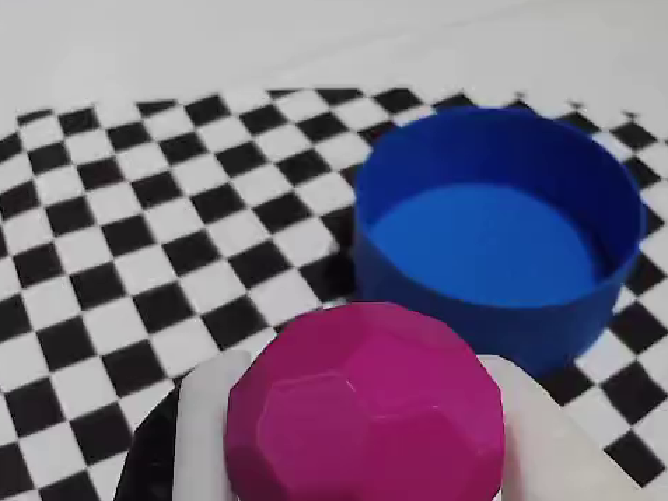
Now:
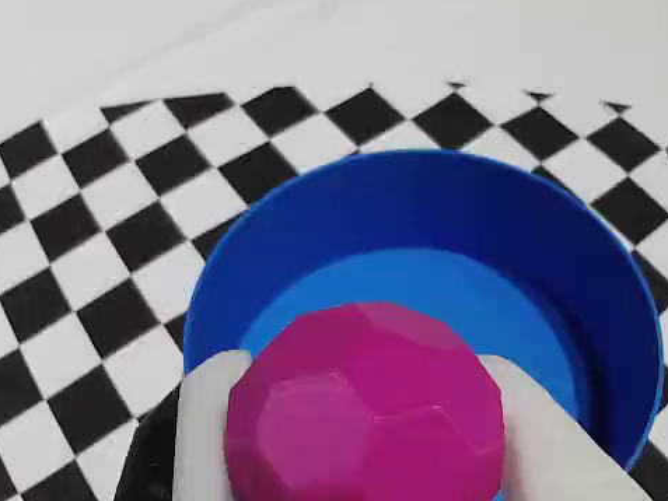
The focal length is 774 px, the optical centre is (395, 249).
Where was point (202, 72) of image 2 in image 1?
[341, 73]
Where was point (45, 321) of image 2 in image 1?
[228, 213]
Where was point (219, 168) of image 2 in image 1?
[357, 132]
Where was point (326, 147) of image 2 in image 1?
hidden
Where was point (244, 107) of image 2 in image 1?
[373, 97]
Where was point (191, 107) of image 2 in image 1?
[334, 95]
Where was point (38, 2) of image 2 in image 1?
[204, 15]
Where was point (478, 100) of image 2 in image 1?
[535, 105]
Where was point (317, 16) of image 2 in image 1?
[423, 45]
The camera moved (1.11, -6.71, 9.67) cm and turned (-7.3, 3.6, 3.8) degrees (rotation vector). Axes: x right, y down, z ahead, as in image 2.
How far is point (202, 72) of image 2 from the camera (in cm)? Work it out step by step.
In image 1: (341, 73)
Lens distortion: too large to triangulate
Depth ≈ 25.3 cm
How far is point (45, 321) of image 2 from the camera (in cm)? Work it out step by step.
In image 1: (228, 213)
Lens distortion: too large to triangulate
Depth ≈ 19.4 cm
